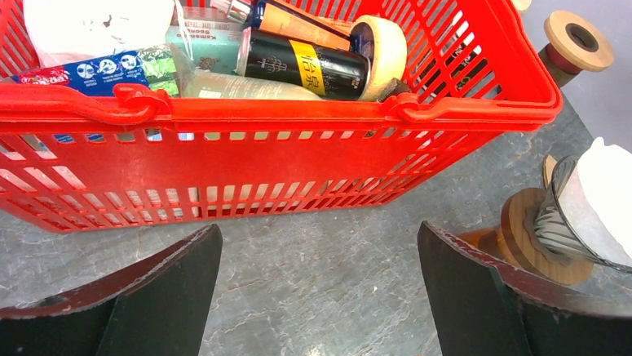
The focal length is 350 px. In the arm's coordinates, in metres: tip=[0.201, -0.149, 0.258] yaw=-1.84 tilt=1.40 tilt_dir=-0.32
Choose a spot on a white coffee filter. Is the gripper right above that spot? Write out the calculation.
White coffee filter: at (612, 193)
Going straight down, the gripper lands at: (252, 323)
Gap right in the image ≈ 0.247 m
Gap up in the image ≈ 0.073 m
Image right, in the arm's axes = (cos(yaw), sin(yaw)) = (cos(-1.84), sin(-1.84)) = (-0.266, -0.964)
Image up, in the arm's axes = (-sin(yaw), cos(yaw)) = (0.964, -0.266)
Move = gap right × image right + gap up × image up = 0.247 × (-0.266, -0.964) + 0.073 × (0.964, -0.266) = (0.005, -0.258) m
Goal = tip + move = (0.201, -0.149) + (0.005, -0.258) = (0.206, -0.407) m
Distance to move = √(0.005² + (-0.258)²) = 0.258 m
Lined up (within 0.02 m)? 0.258 ≥ 0.02, so no
